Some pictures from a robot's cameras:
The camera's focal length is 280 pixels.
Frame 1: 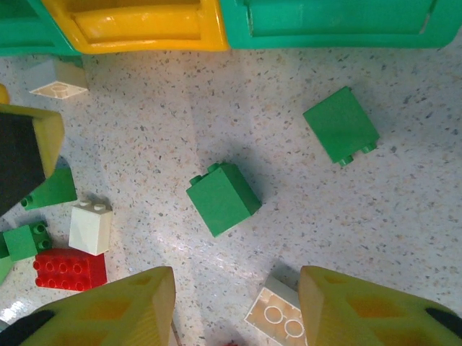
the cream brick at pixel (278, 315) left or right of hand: right
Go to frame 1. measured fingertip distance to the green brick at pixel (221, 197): 9.7 cm
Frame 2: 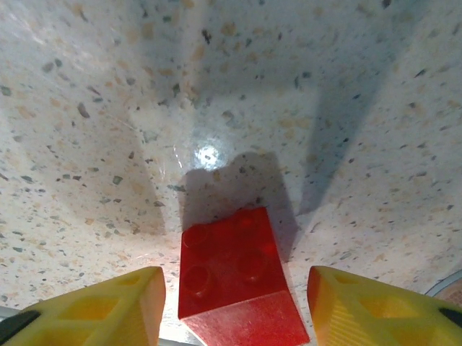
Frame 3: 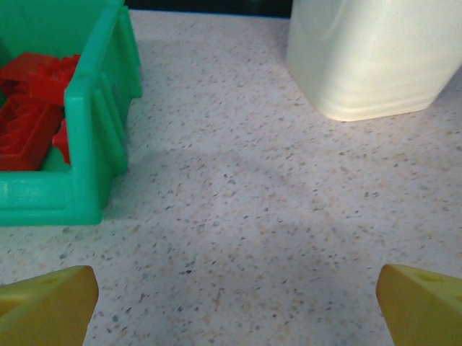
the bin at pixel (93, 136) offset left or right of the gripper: 7.4 cm left
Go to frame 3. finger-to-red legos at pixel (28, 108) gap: 20.5 cm
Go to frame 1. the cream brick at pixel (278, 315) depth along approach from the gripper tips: 6.4 cm
